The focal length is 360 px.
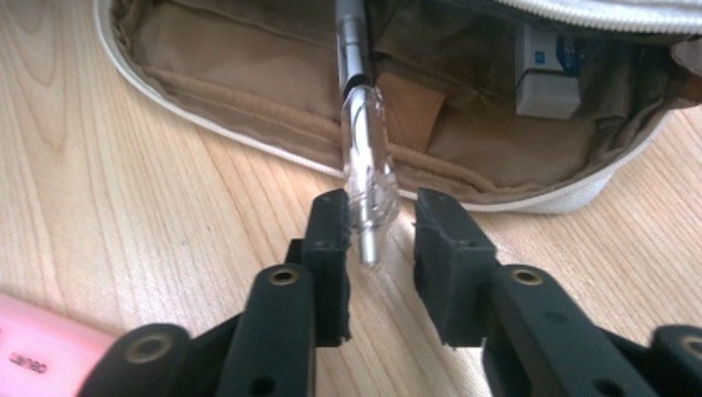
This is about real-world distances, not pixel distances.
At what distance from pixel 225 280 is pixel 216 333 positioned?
2.41 inches

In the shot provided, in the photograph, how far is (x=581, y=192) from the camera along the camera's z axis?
4.40 inches

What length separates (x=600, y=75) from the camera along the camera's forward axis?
121 mm

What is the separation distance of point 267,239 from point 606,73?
12.9 cm

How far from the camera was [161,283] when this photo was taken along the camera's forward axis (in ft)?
0.407

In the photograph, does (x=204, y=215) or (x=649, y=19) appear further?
(x=204, y=215)

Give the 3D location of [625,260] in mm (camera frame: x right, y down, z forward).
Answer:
(88, 20, 114)

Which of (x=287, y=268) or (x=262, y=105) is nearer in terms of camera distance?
(x=287, y=268)

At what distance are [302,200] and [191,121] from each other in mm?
61

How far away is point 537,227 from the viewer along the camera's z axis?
120 millimetres

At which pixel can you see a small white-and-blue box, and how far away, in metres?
[547,75], 0.121 metres

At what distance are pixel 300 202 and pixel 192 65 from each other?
77 millimetres

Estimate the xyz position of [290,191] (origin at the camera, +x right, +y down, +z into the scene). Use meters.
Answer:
(-0.022, -0.003, 0.133)

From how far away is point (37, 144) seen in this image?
15.1 cm

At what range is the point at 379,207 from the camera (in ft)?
0.305

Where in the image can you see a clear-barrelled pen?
(365, 156)

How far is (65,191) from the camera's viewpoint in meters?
0.141

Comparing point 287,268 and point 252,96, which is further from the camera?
point 252,96

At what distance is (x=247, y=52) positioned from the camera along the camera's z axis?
0.490 feet
